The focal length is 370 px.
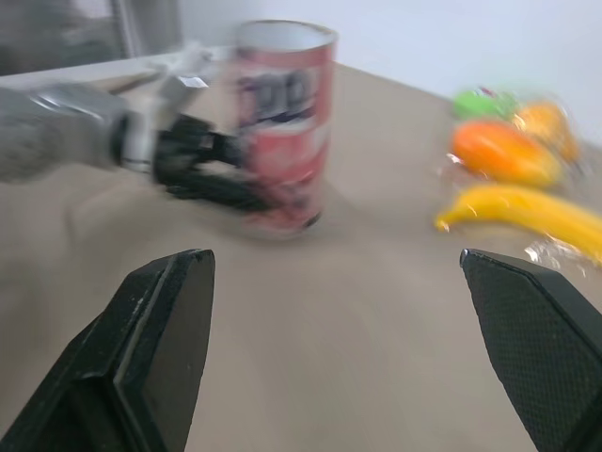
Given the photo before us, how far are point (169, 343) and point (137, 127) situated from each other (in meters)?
0.254

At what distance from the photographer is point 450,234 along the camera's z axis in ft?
1.134

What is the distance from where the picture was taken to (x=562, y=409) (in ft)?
0.208

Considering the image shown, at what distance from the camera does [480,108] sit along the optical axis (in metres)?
0.524

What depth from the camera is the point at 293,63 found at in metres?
0.229

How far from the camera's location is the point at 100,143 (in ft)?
0.891

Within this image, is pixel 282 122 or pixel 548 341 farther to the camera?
pixel 282 122

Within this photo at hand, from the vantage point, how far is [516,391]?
0.253 ft

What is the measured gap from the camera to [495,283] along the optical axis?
8.6cm

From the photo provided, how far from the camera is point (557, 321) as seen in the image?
0.214 feet

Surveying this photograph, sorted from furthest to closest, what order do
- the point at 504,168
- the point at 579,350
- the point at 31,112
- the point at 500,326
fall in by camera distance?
the point at 504,168, the point at 31,112, the point at 500,326, the point at 579,350

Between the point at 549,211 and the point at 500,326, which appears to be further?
the point at 549,211

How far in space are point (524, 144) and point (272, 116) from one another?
0.293 meters

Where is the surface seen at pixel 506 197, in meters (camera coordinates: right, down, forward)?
(0.198, -0.028, 0.351)

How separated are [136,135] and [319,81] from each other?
14.4cm

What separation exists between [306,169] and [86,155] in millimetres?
169

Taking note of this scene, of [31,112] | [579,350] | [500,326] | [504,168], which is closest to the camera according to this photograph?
[579,350]

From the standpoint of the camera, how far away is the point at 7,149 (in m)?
0.237

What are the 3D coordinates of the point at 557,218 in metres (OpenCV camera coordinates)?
(0.234, -0.007, 0.331)

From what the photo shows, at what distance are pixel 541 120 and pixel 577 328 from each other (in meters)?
0.475

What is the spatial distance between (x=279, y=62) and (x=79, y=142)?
0.530 ft

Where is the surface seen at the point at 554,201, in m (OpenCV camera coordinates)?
(0.238, -0.024, 0.340)

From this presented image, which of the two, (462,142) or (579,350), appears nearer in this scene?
(579,350)
